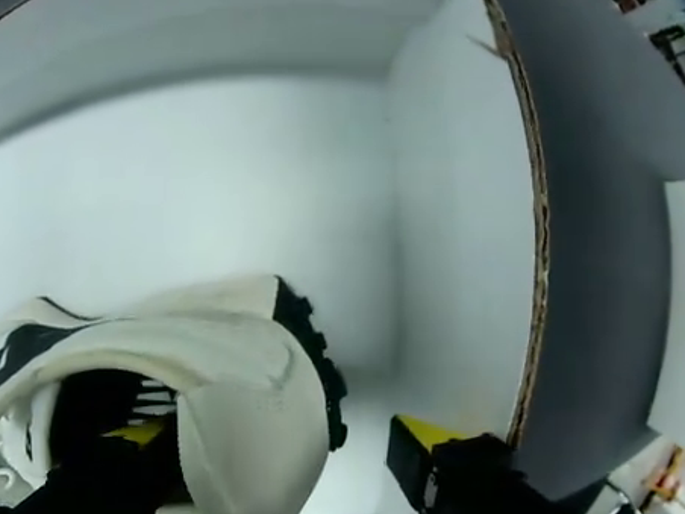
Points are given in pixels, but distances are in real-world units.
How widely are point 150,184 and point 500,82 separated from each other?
0.544 ft

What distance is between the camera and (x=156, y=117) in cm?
14.8

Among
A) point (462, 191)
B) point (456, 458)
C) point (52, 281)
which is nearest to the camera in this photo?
point (456, 458)

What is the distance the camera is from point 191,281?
0.499ft

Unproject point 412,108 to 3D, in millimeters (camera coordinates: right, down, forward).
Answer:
(36, -73, 143)

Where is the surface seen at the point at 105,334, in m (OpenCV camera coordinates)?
(-0.071, 0.022, 0.076)

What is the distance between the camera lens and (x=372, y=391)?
0.553ft

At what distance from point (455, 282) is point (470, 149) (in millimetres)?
49

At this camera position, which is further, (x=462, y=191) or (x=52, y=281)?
(x=52, y=281)

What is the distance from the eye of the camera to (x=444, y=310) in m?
0.124

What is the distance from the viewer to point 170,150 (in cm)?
15.0

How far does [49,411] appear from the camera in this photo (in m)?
0.061

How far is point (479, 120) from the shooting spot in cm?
9.2

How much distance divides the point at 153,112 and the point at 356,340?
0.567 ft

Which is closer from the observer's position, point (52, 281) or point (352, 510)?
point (52, 281)

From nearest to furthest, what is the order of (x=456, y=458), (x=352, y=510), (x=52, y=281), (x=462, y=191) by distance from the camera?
(x=456, y=458) < (x=462, y=191) < (x=52, y=281) < (x=352, y=510)

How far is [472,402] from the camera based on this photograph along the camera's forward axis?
0.098m

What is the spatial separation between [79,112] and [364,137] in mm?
179

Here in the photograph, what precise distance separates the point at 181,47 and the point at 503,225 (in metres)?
0.166

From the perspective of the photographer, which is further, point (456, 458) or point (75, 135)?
point (75, 135)

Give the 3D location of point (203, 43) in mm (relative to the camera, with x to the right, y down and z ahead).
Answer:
(-64, -113, 126)

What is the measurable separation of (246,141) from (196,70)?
5.9cm

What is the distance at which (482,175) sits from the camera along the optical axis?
96 millimetres
